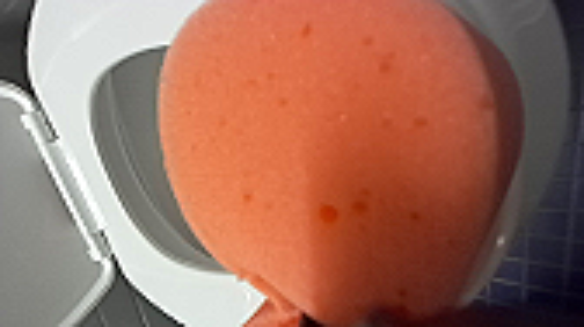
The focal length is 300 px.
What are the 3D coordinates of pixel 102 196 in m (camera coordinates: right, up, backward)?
(-0.225, -0.038, -0.376)

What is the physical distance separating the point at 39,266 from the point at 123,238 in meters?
0.108

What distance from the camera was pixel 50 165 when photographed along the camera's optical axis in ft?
1.237

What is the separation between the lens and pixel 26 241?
0.372 metres

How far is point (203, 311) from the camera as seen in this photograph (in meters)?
0.327

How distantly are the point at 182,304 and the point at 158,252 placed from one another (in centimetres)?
6.6

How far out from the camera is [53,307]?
0.383 metres

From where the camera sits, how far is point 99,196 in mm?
378

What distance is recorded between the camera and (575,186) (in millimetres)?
421

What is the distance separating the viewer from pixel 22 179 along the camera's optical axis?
37.2cm

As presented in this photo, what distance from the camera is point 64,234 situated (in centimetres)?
39.5

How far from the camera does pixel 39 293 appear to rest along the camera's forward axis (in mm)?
377

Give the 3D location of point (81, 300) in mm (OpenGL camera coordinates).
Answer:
(-269, -180, -402)

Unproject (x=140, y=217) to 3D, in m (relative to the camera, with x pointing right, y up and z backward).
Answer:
(-0.177, -0.064, -0.376)
